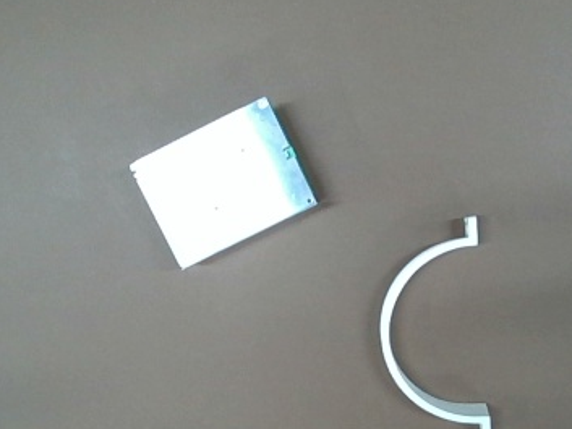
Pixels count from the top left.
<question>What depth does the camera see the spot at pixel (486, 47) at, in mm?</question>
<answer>544 mm.</answer>
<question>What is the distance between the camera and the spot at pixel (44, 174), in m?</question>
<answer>0.597 m.</answer>
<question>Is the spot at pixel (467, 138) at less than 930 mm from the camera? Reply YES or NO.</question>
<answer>YES.</answer>
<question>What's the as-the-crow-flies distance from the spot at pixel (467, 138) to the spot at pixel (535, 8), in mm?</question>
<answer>123 mm.</answer>
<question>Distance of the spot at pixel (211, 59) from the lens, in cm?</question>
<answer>57.4 cm.</answer>
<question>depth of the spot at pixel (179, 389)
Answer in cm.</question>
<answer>59.0 cm.</answer>
